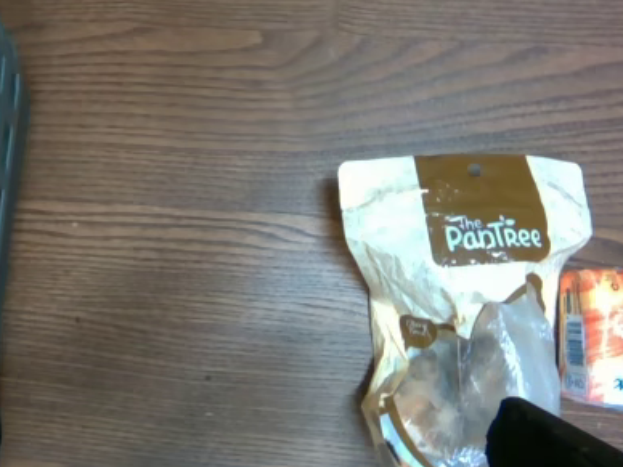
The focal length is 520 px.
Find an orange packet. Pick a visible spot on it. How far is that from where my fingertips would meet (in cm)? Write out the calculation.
Where the fingertips would meet: at (233, 420), depth ~ 9.5 cm
Orange packet: at (615, 324), depth ~ 29.1 cm
Ahead = object depth - fingertip depth = 29.1 - 9.5 = 19.6 cm
Right of the fingertips ~ 21.3 cm
Down from the fingertips ~ 1.6 cm
Straight-line distance = sqrt(ahead**2 + right**2 + down**2) = sqrt(19.6**2 + 21.3**2 + 1.6**2) = 29.0 cm
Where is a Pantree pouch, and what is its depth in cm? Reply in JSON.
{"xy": [466, 225], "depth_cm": 28.1}
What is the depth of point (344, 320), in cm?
32.2
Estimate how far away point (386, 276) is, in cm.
29.3
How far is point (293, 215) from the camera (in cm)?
33.1
